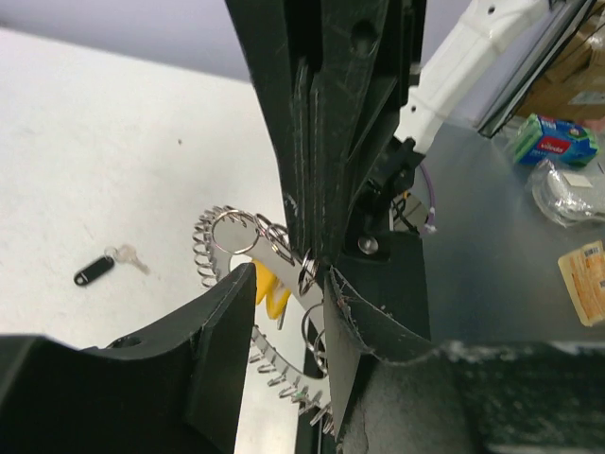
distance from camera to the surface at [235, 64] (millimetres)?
That's 744 millimetres.
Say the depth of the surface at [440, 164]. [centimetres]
Approximately 68.0 centimetres.
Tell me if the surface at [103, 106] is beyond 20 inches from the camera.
yep
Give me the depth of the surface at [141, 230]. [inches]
Roughly 19.5 inches.
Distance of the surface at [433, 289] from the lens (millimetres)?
Somewhere near 526 millimetres.
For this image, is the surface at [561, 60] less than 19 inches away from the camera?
nope
